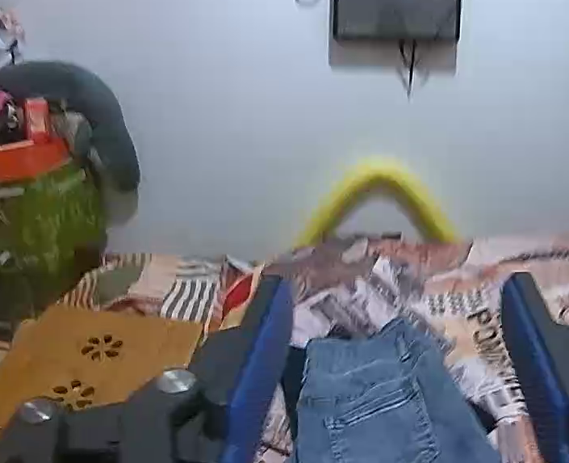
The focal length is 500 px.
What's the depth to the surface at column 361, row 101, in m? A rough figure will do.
About 1.57 m from the camera.

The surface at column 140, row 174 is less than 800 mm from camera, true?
no

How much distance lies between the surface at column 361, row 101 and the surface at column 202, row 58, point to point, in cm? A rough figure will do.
It's about 55 cm.

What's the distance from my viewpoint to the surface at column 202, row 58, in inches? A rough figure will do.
Estimated at 62 in.

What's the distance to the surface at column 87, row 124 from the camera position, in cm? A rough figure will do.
Estimated at 153 cm.

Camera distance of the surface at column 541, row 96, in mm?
The surface at column 541, row 96 sits about 1482 mm away.

